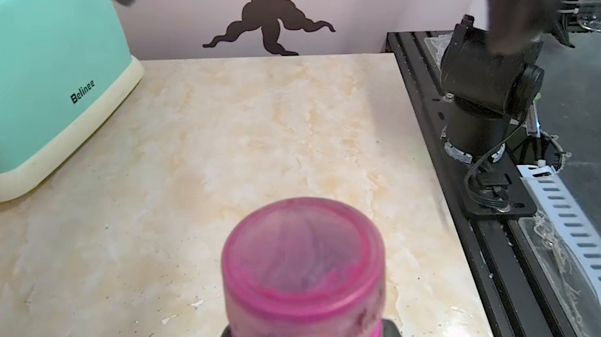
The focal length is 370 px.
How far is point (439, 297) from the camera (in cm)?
32.2
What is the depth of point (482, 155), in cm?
39.8
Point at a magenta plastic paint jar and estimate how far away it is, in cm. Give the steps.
Position in the image: (304, 251)
Edges: (230, 328), (381, 328)
Size in the image = 381 - 230 = 151 px
Actual size ≈ 2.9 cm
Distance from the camera = focal length * actual size / size in the image = 370 * 2.9 / 151 = 7.1 cm
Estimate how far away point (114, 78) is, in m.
0.546
